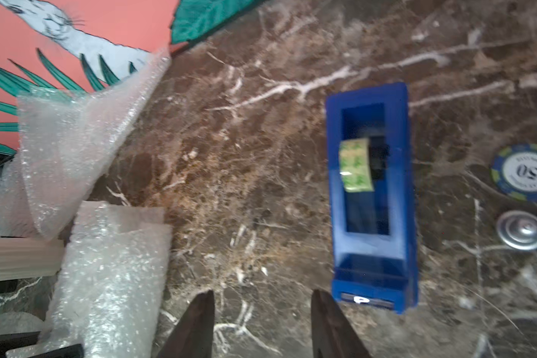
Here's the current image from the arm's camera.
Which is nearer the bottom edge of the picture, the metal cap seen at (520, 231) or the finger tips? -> The finger tips are nearer the bottom of the picture than the metal cap seen at (520, 231).
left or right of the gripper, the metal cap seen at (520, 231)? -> right
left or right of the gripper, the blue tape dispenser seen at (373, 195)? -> right
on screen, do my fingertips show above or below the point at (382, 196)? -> The fingertips appear below the point at (382, 196) in the frame.
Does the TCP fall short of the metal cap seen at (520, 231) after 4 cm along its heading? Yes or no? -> Yes
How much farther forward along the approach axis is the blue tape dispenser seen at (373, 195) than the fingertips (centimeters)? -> Something like 9.1 cm.
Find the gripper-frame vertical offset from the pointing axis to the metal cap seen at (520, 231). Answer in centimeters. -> It's 3.1 cm down in the gripper's frame.
